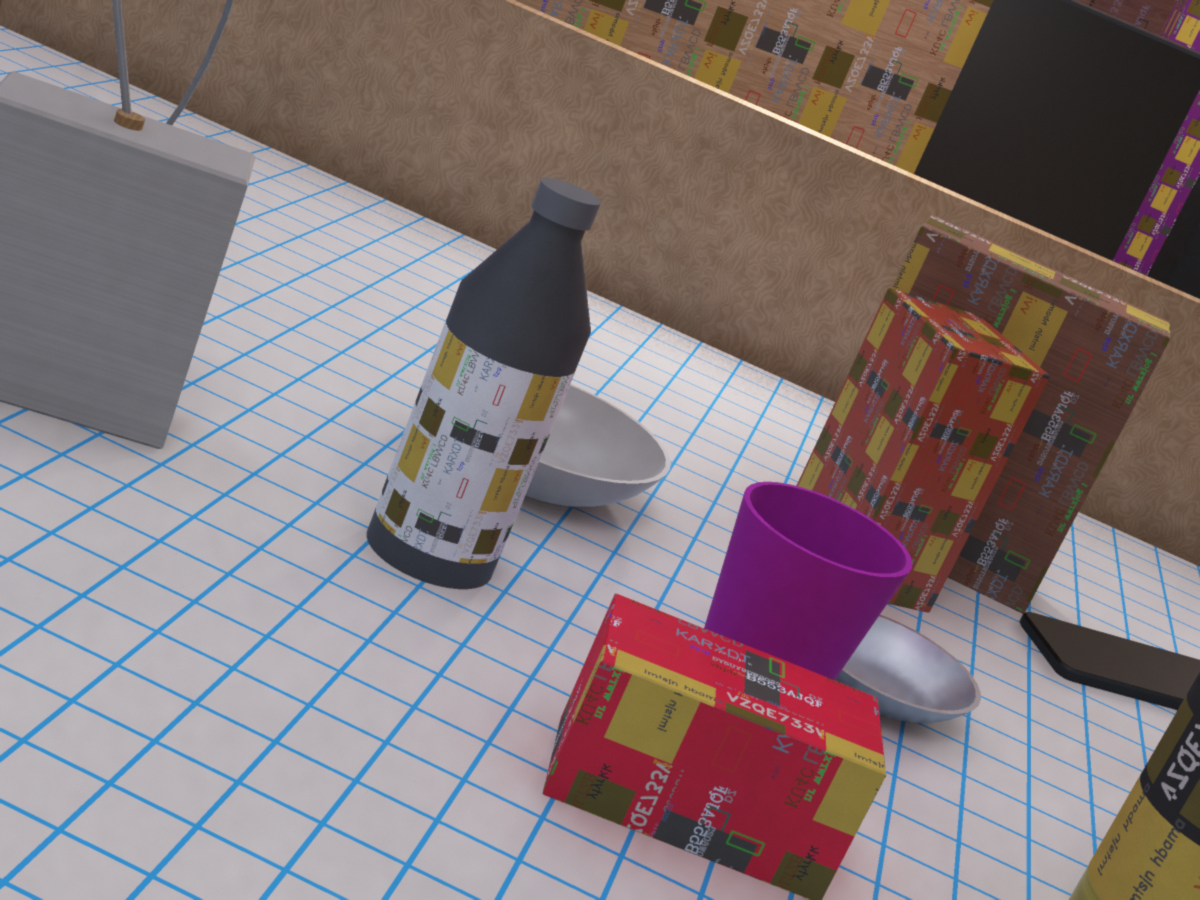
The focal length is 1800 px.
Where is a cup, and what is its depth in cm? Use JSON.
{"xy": [800, 584], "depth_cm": 82.4}
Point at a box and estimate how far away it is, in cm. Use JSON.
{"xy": [924, 431], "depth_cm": 102.6}
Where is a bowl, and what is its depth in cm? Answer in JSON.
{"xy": [910, 675], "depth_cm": 97.8}
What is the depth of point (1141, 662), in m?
1.13
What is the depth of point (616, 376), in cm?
127.3
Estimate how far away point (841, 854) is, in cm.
73.6
